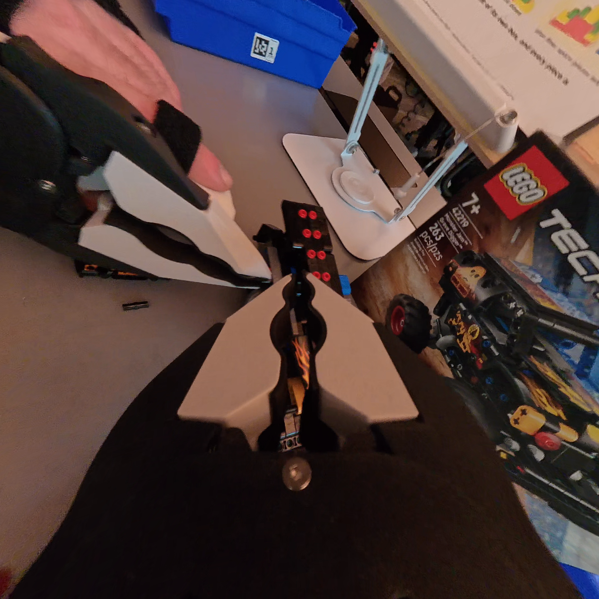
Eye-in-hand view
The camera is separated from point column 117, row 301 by 18.6 cm.
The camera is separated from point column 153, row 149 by 10.1 cm.
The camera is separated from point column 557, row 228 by 14.4 cm.
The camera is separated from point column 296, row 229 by 17.2 cm.
